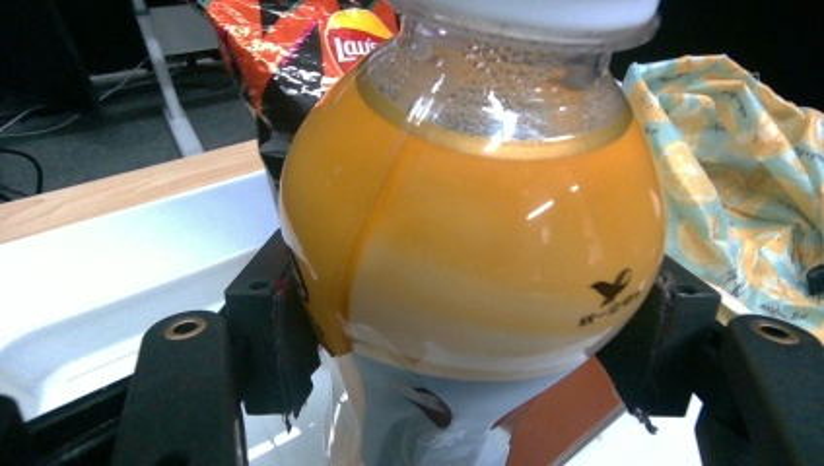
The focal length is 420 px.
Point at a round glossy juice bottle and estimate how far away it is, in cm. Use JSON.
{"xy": [473, 202], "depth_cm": 5.7}
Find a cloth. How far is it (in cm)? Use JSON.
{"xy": [737, 140], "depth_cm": 37.5}
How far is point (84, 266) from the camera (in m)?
0.29
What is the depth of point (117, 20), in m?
1.40
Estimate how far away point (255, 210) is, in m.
0.35
